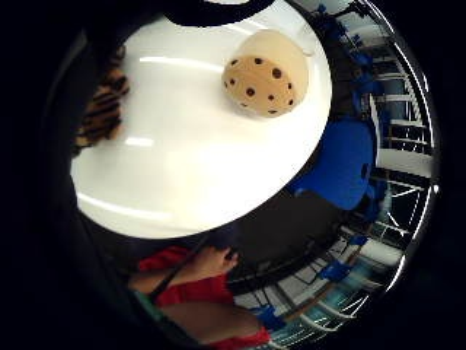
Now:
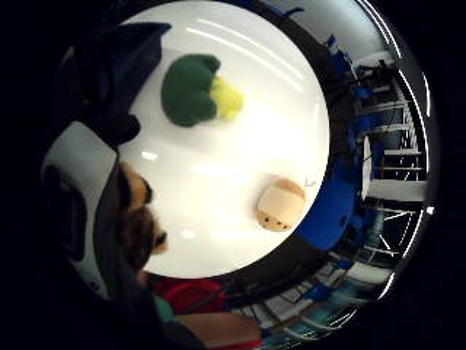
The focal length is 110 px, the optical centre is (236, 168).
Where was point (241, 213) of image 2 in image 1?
[202, 85]
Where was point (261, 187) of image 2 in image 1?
[235, 60]
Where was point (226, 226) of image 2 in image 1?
[176, 105]
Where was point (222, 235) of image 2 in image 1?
[169, 122]
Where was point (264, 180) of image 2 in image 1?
[239, 53]
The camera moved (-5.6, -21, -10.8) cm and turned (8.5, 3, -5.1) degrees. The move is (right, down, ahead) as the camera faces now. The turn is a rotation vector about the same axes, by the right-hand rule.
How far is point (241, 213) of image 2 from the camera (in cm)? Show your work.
Same point in image 1: (202, 85)
Lens distortion: too large to triangulate
Depth by eye ≈ 25.1 cm
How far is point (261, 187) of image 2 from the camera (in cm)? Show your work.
Same point in image 1: (235, 60)
Lens distortion: too large to triangulate
Depth by eye ≈ 27.1 cm
